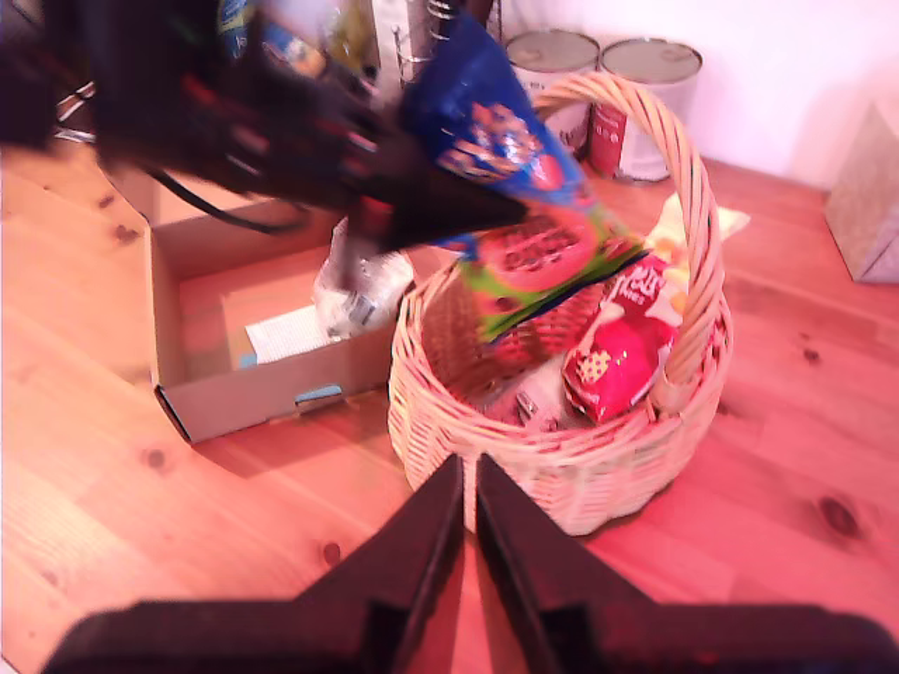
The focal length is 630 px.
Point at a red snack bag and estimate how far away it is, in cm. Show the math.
Location: (622, 350)
Opposite edges: (581, 410), (669, 279)
Size in pixels = sqrt((669 - 581)^2 + (410 - 279)^2) = 158 px
Actual size ≈ 8.1 cm
Depth = focal length * actual size / size in pixels = 630 * 8.1 / 158 = 32.3 cm
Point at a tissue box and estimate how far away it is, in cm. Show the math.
Location: (863, 204)
Opposite edges: (861, 127), (861, 281)
Size in pixels = 281 - 127 = 154 px
Actual size ≈ 14.1 cm
Depth = focal length * actual size / size in pixels = 630 * 14.1 / 154 = 57.7 cm
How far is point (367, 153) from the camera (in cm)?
27.0
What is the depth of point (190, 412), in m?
0.435
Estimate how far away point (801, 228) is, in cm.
62.5
